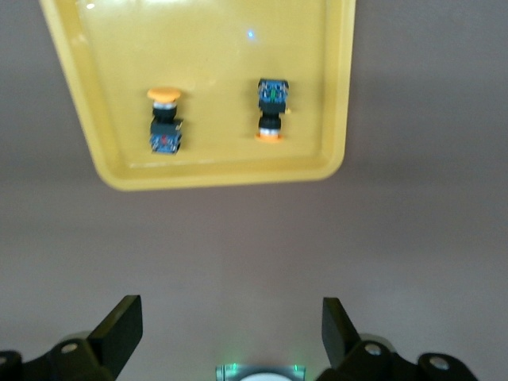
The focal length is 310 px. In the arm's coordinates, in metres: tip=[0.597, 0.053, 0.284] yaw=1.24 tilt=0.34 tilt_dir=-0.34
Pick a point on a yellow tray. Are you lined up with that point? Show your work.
Yellow tray: at (215, 63)
Going straight down, the gripper lands at: (246, 141)
Gap right in the picture ≈ -0.036 m
Gap up in the picture ≈ 0.101 m
Picture right, in the arm's axes = (cos(yaw), sin(yaw)) = (cos(1.24), sin(1.24)) = (0.325, 0.946)
Picture up, in the arm's axes = (-sin(yaw), cos(yaw)) = (-0.946, 0.325)
Move = gap right × picture right + gap up × picture up = -0.036 × (0.325, 0.946) + 0.101 × (-0.946, 0.325) = (-0.107, -0.001) m
New position = tip + move = (0.597, 0.053) + (-0.107, -0.001) = (0.490, 0.052) m
Distance to move = √((-0.107)² + (-0.001)²) = 0.107 m
Lined up (within 0.02 m)? 0.107 ≥ 0.02, so no
